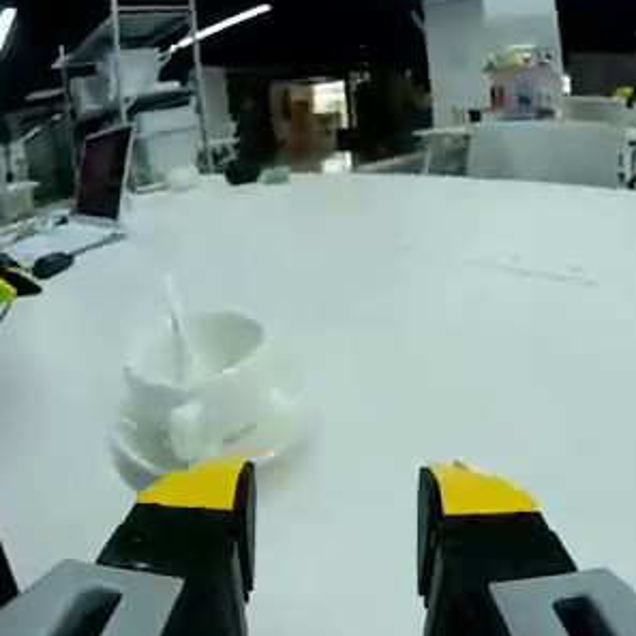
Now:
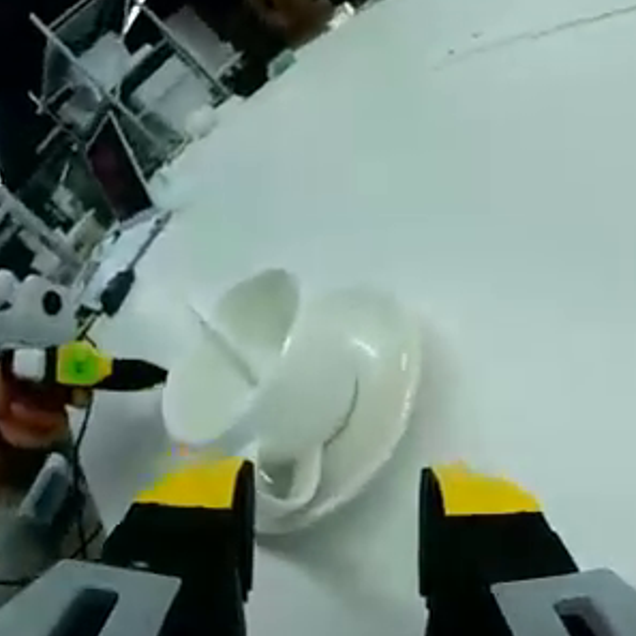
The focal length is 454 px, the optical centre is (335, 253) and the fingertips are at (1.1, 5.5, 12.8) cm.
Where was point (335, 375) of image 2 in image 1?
[247, 405]
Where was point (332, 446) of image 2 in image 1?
[222, 448]
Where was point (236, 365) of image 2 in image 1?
[185, 360]
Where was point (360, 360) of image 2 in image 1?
[267, 405]
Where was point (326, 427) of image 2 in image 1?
[224, 433]
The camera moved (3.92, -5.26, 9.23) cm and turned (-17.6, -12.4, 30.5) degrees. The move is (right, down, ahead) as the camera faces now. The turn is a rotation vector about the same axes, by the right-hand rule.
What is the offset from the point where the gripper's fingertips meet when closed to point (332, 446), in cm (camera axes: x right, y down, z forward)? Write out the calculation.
In image 1: (222, 448)
Lens distortion: large, but it has little effect on this depth
Corrected for the turn = (222, 448) rotated by (17.6, 12.4, -30.5) degrees = (393, 305)
Shift in y = 305 − 446 = -141 px
Pixels from centre = 305 − 253 = 52 px
Depth = (focal length × move down − pixels from centre × move ahead) / shift = (454 × (-5.26) − 52 × 9.23) / (-141) = (-2388.04 − 479.96) / (-141) = -2868 / (-141) = 20.3 cm
Right of the camera ≈ -0.1 cm
Down from the camera ≈ 9.3 cm
Offset = (right, down, depth) − fingertips = (-0.1, 9.3, 20.3) − (1.1, 5.5, 12.8) = (-1.2, 3.8, 7.5) cm
Between the fingers? no
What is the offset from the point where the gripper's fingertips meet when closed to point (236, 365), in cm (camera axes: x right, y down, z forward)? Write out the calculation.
In image 1: (185, 360)
Lens distortion: too large to triangulate
Depth by eye ≈ 23.7 cm
Right of the camera ≈ -5.4 cm
Down from the camera ≈ 6.0 cm
Offset = (right, down, depth) − fingertips = (-5.4, 6.0, 23.7) − (1.1, 5.5, 12.8) = (-6.5, 0.5, 10.9) cm
Between the fingers? no
